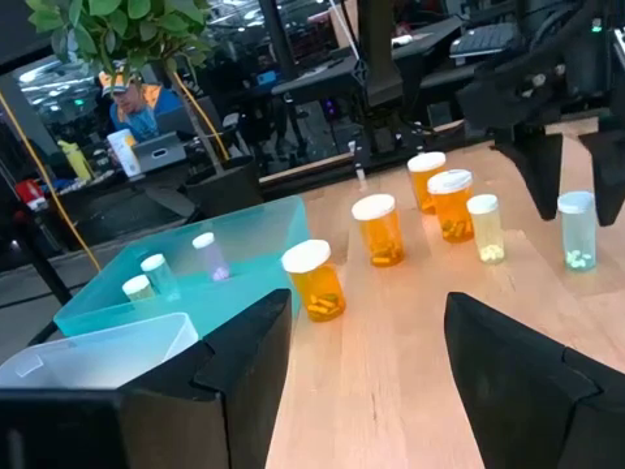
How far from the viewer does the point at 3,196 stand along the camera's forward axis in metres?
1.96

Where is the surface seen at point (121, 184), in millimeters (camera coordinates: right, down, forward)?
(-888, -234, 2006)

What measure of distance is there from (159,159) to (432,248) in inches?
68.50

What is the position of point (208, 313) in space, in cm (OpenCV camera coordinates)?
(-9.8, 7.5, 40.3)

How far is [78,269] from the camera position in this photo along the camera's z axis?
3096 mm

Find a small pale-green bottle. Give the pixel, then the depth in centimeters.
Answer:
[576, 229], 32.1 centimeters

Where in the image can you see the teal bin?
(253, 266)

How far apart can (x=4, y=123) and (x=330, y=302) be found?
10.578ft

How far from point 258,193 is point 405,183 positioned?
226mm

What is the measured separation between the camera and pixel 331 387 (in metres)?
0.31

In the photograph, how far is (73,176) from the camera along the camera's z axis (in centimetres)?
226.0

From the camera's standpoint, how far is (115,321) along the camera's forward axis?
16.26 inches

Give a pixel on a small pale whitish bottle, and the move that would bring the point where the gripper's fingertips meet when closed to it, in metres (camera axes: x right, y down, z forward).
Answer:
[482,227], offset (0.135, -0.026, 0.257)

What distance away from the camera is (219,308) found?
39.9 cm

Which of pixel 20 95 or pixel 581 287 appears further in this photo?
pixel 20 95

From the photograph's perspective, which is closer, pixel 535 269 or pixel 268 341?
pixel 268 341

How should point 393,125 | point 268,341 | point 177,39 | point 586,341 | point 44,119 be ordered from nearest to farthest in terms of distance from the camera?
point 268,341 < point 586,341 < point 177,39 < point 393,125 < point 44,119

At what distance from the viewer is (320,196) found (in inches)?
27.45

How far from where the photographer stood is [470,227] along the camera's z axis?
0.42 m

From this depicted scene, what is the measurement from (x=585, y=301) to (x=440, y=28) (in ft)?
3.60
